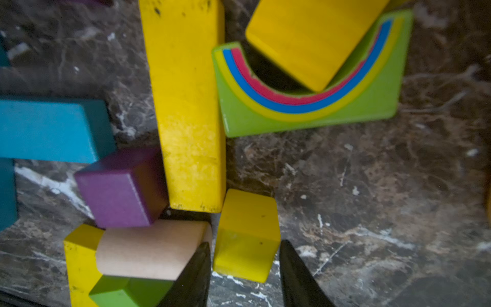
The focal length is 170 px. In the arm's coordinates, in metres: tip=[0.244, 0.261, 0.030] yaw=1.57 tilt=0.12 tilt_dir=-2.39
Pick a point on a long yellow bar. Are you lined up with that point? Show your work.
Long yellow bar: pixel (189, 106)
Where the gripper would land: (245, 250)
Gap right in the image ≈ -0.025 m
Gap up in the image ≈ 0.072 m
Image right, in the arm's axes = (cos(yaw), sin(yaw)) = (cos(1.57), sin(1.57)) = (0.001, 1.000)
Image up, in the arm's axes = (-sin(yaw), cos(yaw)) = (-1.000, 0.001)
Move = gap right · image right + gap up · image up = -0.025 · (0.001, 1.000) + 0.072 · (-1.000, 0.001) = (-0.072, -0.025) m
Goal = tip + move = (0.244, 0.261) + (-0.072, -0.025) = (0.172, 0.236) m
Length of the move = √((-0.072)² + (-0.025)²) = 0.076 m
Lined up (within 0.02 m)? 0.076 ≥ 0.02, so no
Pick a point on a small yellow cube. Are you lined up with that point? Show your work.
Small yellow cube: pixel (247, 212)
Where the gripper would land: (245, 250)
Gap right in the image ≈ 0.001 m
Gap up in the image ≈ 0.021 m
Image right, in the arm's axes = (cos(yaw), sin(yaw)) = (cos(1.57), sin(1.57)) = (0.001, 1.000)
Image up, in the arm's axes = (-sin(yaw), cos(yaw)) = (-1.000, 0.001)
Move = gap right · image right + gap up · image up = 0.001 · (0.001, 1.000) + 0.021 · (-1.000, 0.001) = (-0.021, 0.001) m
Goal = tip + move = (0.244, 0.261) + (-0.021, 0.001) = (0.223, 0.262) m
Length of the move = √((-0.021)² + 0.001²) = 0.021 m
Lined up (within 0.02 m)? 0.021 ≥ 0.02, so no
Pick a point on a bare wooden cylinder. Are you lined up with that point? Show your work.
Bare wooden cylinder: pixel (151, 250)
Where the gripper would land: (245, 250)
Gap right in the image ≈ -0.052 m
Gap up in the image ≈ 0.000 m
Image right, in the arm's axes = (cos(yaw), sin(yaw)) = (cos(1.57), sin(1.57)) = (0.001, 1.000)
Image up, in the arm's axes = (-sin(yaw), cos(yaw)) = (-1.000, 0.001)
Move = gap right · image right + gap up · image up = -0.052 · (0.001, 1.000) + 0.000 · (-1.000, 0.001) = (0.000, -0.052) m
Goal = tip + move = (0.244, 0.261) + (0.000, -0.052) = (0.244, 0.209) m
Length of the move = √(0.000² + (-0.052)²) = 0.052 m
Lined up (within 0.02 m)? 0.052 ≥ 0.02, so no
